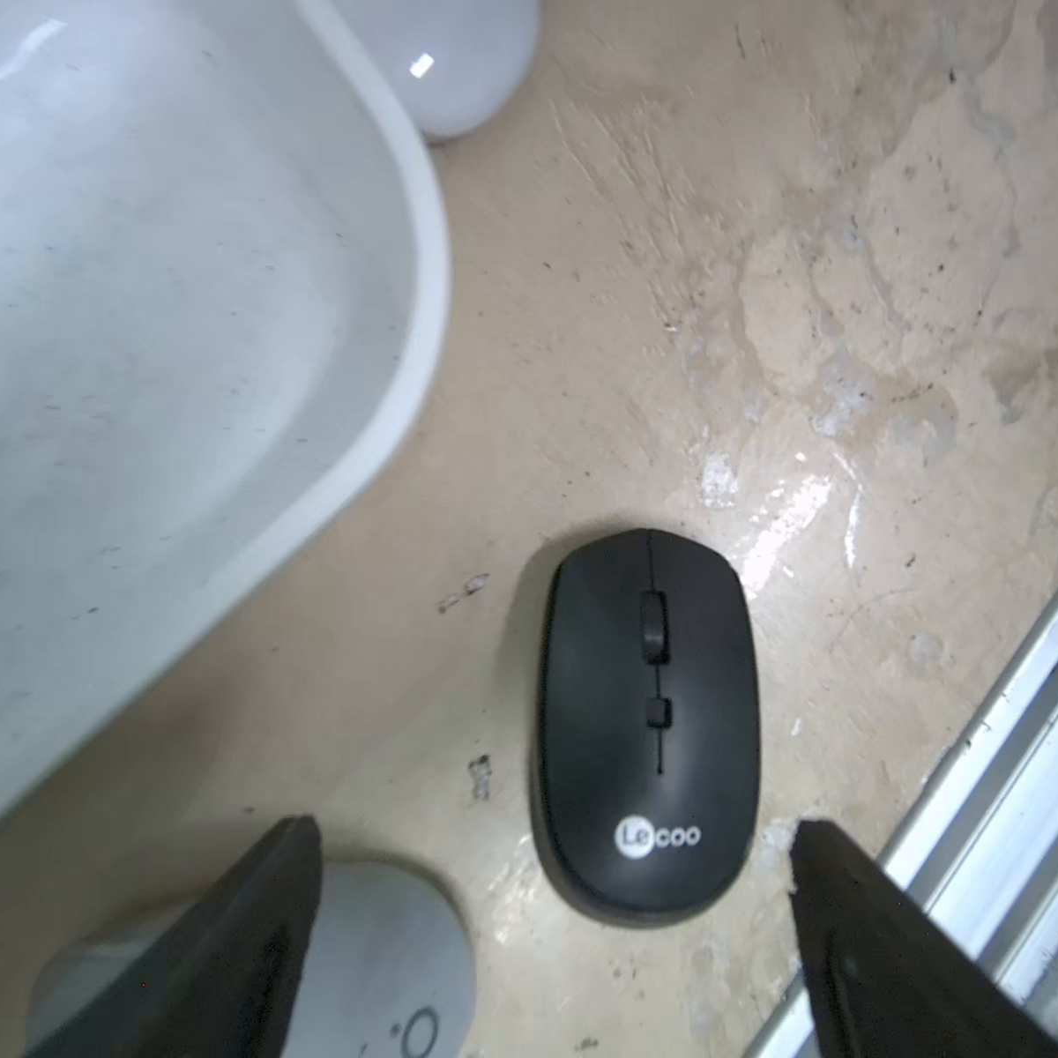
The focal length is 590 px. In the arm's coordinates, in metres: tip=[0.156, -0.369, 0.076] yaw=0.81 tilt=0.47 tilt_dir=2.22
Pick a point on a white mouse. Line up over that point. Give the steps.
White mouse: pixel (451, 53)
Where the gripper would land: (549, 748)
Gap right in the image ≈ -0.021 m
Gap up in the image ≈ 0.144 m
Image right, in the arm's axes = (cos(yaw), sin(yaw)) = (cos(0.81), sin(0.81)) = (0.689, 0.724)
Image up, in the arm's axes = (-sin(yaw), cos(yaw)) = (-0.724, 0.689)
Move = gap right × image right + gap up × image up = -0.021 × (0.689, 0.724) + 0.144 × (-0.724, 0.689) = (-0.119, 0.084) m
Target = tip + move = (0.156, -0.369) + (-0.119, 0.084) = (0.037, -0.285) m
Length of the move = √((-0.119)² + 0.084²) = 0.146 m
Lined up to begin with (within 0.02 m)? 0.146 ≥ 0.02, so no
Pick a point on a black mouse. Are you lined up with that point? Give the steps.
Black mouse: pixel (651, 692)
Where the gripper would land: (549, 748)
Gap right in the image ≈ 0.024 m
Gap up in the image ≈ 0.011 m
Image right, in the arm's axes = (cos(yaw), sin(yaw)) = (cos(0.81), sin(0.81)) = (0.689, 0.724)
Image up, in the arm's axes = (-sin(yaw), cos(yaw)) = (-0.724, 0.689)
Move = gap right × image right + gap up × image up = 0.024 × (0.689, 0.724) + 0.011 × (-0.724, 0.689) = (0.009, 0.025) m
Target = tip + move = (0.156, -0.369) + (0.009, 0.025) = (0.165, -0.344) m
Length of the move = √(0.009² + 0.025²) = 0.027 m
Lined up (within 0.02 m)? 0.027 ≥ 0.02, so no
